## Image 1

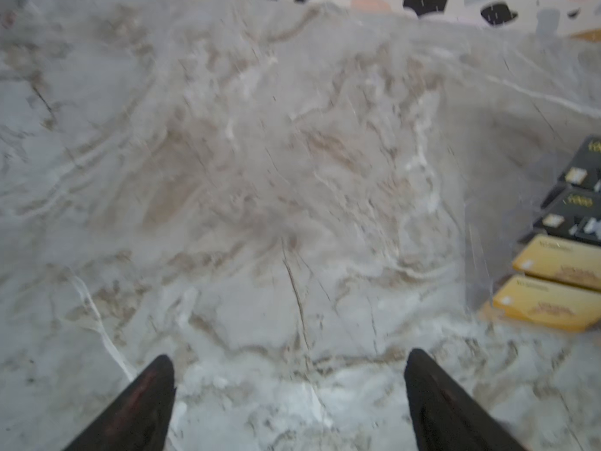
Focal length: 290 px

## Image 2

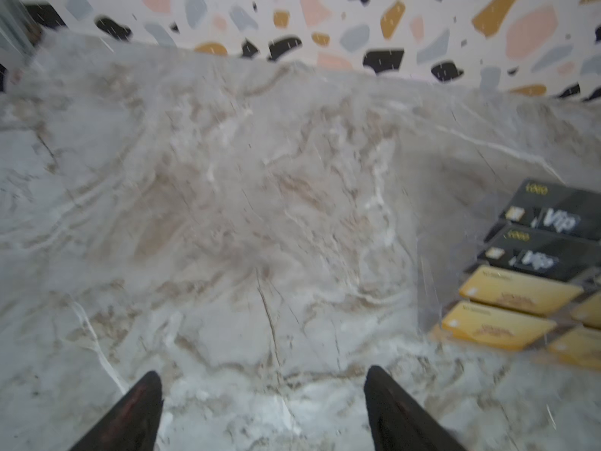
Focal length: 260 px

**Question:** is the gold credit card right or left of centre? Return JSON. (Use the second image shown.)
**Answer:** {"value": "right"}

